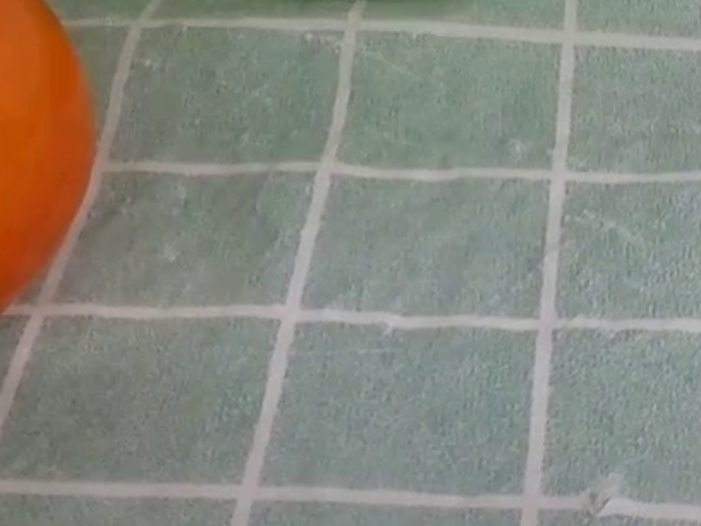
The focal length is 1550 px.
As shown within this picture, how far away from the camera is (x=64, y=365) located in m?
0.300

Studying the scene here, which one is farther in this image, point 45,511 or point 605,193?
point 605,193

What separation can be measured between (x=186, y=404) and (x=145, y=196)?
0.057 metres

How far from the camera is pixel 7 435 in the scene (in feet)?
0.951

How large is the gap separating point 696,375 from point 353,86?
0.109 metres

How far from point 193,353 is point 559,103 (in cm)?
9.7

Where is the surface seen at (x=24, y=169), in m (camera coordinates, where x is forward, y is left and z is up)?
(0.275, 0.056, 0.016)

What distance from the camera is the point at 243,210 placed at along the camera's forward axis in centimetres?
32.3

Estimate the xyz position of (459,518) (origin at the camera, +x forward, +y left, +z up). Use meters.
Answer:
(0.265, -0.019, -0.043)

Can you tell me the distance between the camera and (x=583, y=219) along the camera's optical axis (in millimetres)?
309

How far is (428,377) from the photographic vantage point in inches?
11.27

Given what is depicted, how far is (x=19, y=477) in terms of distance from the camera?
28.3 cm

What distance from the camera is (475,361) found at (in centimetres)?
28.8

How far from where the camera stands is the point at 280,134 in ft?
1.106

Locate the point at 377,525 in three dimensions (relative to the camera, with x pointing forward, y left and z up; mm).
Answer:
(266, -5, -44)

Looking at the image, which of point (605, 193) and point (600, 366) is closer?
point (600, 366)

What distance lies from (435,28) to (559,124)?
0.044 meters

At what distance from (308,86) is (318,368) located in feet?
0.266

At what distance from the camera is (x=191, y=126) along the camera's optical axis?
0.342 meters
